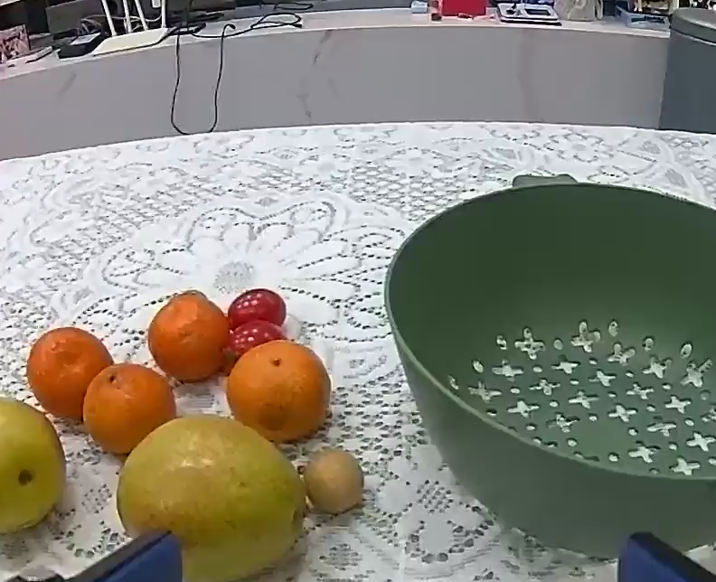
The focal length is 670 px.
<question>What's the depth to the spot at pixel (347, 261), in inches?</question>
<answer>~17.3 inches</answer>
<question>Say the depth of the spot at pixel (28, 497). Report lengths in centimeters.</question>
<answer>~24.8 centimeters</answer>
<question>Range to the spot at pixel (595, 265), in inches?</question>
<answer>~13.2 inches</answer>
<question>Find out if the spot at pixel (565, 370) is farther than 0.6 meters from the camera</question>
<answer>No</answer>
